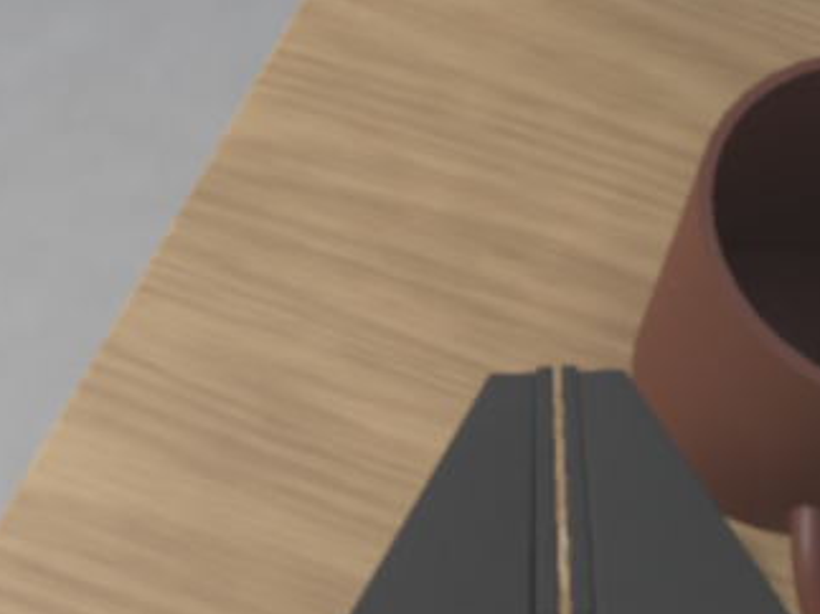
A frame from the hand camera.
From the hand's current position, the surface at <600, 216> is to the right.
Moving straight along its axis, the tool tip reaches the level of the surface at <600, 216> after 190mm.
